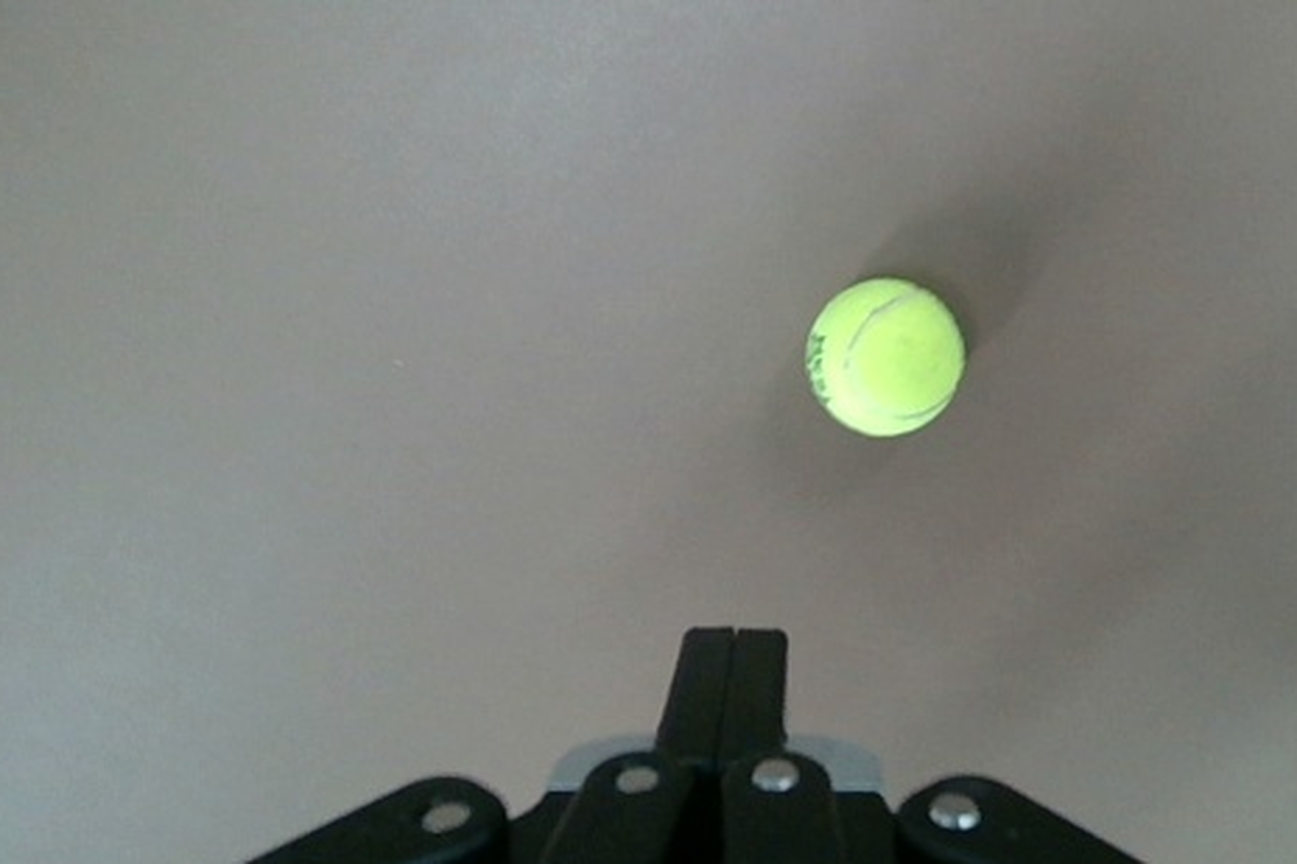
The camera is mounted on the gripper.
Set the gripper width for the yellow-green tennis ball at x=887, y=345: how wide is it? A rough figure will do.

6 cm

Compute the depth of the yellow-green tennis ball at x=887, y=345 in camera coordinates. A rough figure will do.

43 cm

